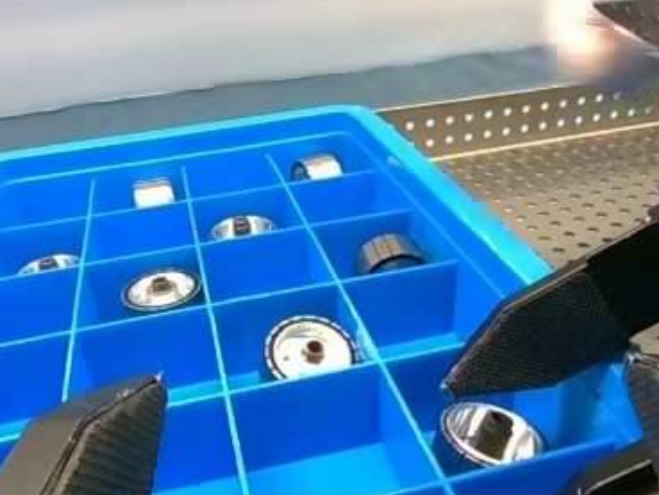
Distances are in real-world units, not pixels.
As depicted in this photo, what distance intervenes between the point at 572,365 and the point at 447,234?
0.116 meters

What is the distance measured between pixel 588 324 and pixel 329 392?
94mm

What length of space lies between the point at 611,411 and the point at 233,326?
0.469 feet

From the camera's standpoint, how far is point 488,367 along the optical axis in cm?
18.1

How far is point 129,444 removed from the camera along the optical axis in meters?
0.086

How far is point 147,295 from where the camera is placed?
0.288 meters

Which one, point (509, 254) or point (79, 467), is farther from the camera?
point (509, 254)

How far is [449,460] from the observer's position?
8.29 inches

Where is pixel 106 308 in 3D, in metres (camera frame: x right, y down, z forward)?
(-0.094, 0.026, 0.297)

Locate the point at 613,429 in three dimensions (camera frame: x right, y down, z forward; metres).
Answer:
(0.077, 0.049, 0.187)

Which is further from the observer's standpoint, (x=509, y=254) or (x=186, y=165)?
(x=186, y=165)

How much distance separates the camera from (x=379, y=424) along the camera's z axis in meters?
0.248

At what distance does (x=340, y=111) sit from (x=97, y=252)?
0.159m

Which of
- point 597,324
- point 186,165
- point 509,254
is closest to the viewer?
point 597,324

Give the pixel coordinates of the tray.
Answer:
(206,451)

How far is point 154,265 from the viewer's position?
29.7cm

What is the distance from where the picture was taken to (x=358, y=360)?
25.6cm

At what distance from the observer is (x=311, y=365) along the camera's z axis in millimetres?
254
